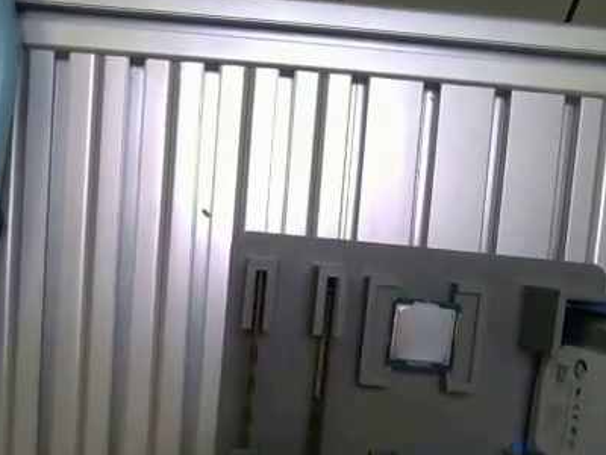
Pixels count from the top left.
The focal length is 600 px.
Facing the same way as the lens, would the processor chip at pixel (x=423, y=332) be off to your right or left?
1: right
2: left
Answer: 1
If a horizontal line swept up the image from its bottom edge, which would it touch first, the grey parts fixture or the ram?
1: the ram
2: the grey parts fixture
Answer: 1
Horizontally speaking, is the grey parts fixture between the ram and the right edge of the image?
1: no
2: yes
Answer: 2
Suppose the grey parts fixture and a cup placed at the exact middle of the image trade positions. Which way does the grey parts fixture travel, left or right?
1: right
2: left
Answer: 2
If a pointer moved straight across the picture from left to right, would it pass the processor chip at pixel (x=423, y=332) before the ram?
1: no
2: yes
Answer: 1
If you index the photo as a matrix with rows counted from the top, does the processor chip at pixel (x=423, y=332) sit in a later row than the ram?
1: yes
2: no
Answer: 2
